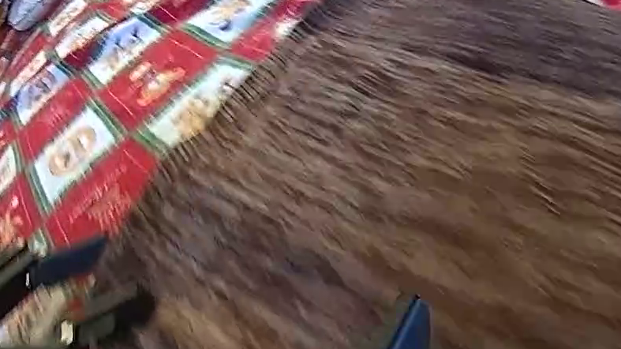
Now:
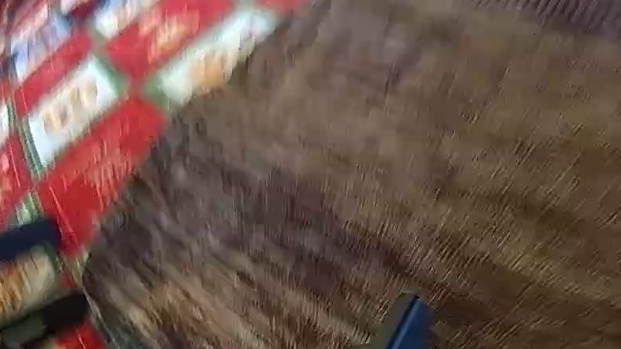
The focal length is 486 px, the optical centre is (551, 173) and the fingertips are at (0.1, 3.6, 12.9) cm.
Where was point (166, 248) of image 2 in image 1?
[159, 274]
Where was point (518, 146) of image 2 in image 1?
[441, 177]
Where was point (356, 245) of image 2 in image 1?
[307, 264]
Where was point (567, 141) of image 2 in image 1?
[480, 172]
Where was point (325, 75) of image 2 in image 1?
[284, 120]
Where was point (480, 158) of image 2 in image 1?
[411, 188]
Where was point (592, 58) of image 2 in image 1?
[505, 96]
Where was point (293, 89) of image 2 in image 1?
[257, 134]
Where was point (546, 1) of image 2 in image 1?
[467, 47]
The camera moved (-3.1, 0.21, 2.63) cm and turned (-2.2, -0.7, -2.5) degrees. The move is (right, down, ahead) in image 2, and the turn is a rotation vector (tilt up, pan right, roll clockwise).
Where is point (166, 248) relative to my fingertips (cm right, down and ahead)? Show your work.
In image 1: (159, 274)
Lens distortion: too large to triangulate
Estimated depth ≈ 13.7 cm
Right of the camera ≈ -14.4 cm
Down from the camera ≈ 2.8 cm
From the fingertips = (right, down, depth) − fingertips = (-14.4, 2.8, 13.7) − (0.1, 3.6, 12.9) = (-14.5, -0.8, 0.8) cm
Is that point where the fingertips would close? no
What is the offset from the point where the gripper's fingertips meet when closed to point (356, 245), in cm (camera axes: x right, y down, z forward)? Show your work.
In image 1: (307, 264)
Lens distortion: too large to triangulate
Estimated depth ≈ 14.0 cm
Right of the camera ≈ -6.0 cm
Down from the camera ≈ 2.2 cm
From the fingertips = (right, down, depth) − fingertips = (-6.0, 2.2, 14.0) − (0.1, 3.6, 12.9) = (-6.1, -1.4, 1.1) cm
Is that point where the fingertips would close? no
